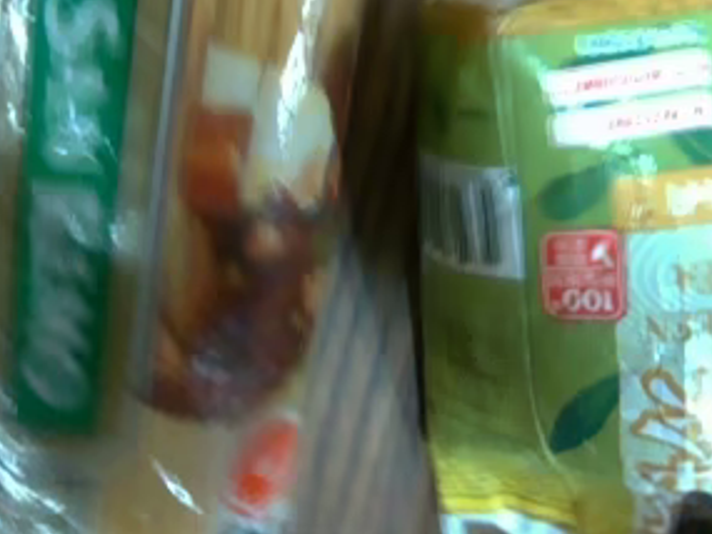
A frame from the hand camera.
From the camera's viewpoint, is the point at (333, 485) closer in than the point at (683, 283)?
no
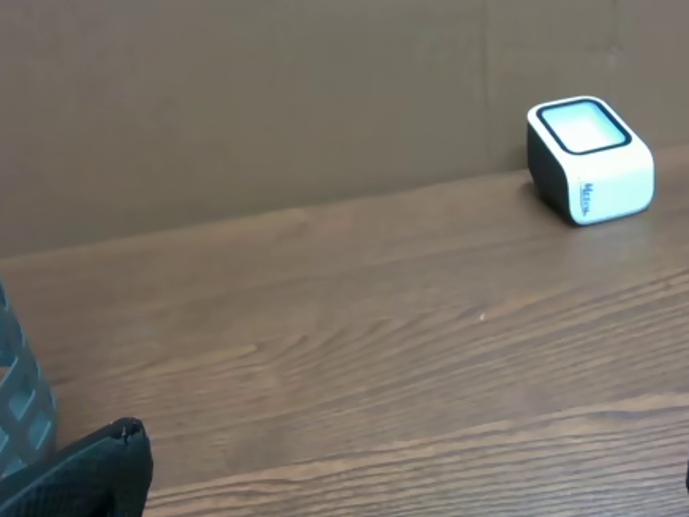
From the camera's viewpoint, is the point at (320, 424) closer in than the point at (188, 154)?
yes
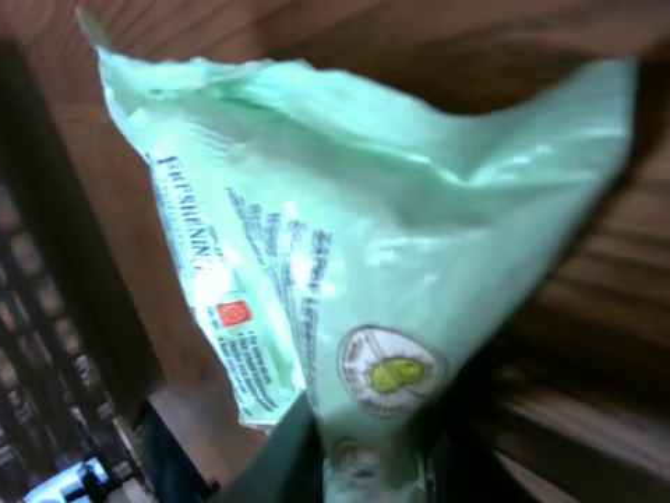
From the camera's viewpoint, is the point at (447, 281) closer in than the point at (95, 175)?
yes
